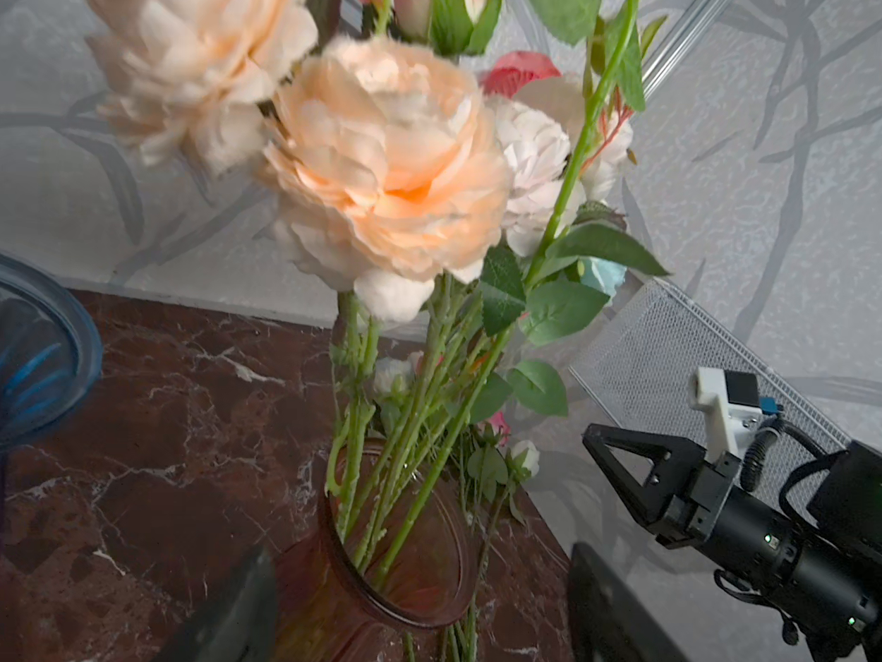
Counting only the direction the gripper points, the red vase at pixel x=339, y=620 is ahead of the jaw tips by 8.2 centimeters.
With the gripper as reference, the red vase at pixel x=339, y=620 sits to the left.
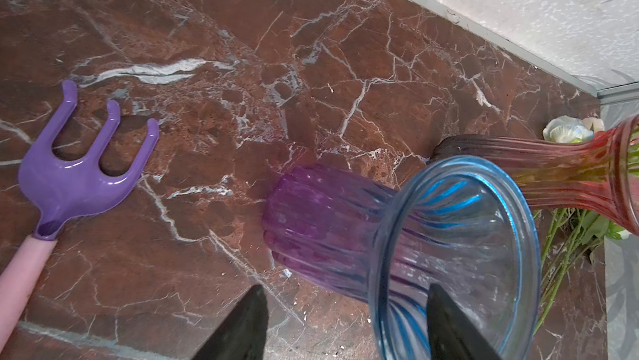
Counting only the direction the gripper points, the purple plastic fork at pixel x=67, y=188 is ahead of the jaw tips by 11.6 centimeters.
With the gripper as reference, the purple plastic fork at pixel x=67, y=188 sits to the left.
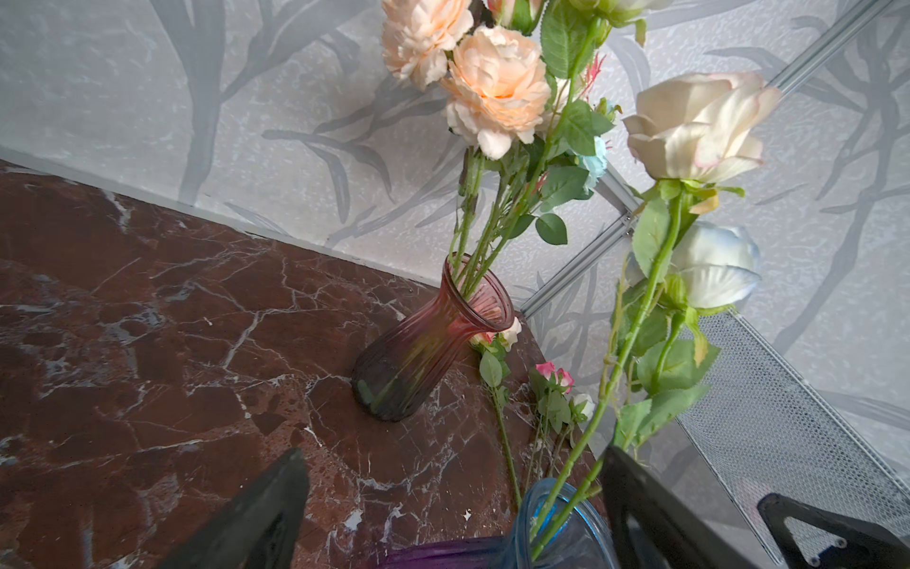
Counting only the direction the gripper points, the white-blue rose at pixel x=715, y=259 is ahead of the jaw tips by 13.1 centimeters.
With the gripper as reference, the red vase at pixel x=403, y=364 sits to the left.
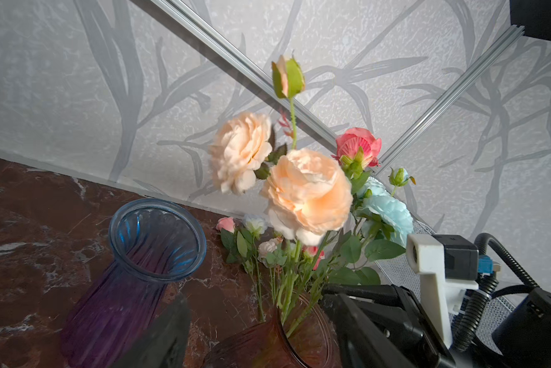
Counting only the direction the gripper points, the purple vase at pixel x=157, y=238 is ahead of the jaw tips by 14.7 centimeters.
With the gripper as reference, the purple vase at pixel x=157, y=238 sits to the left.
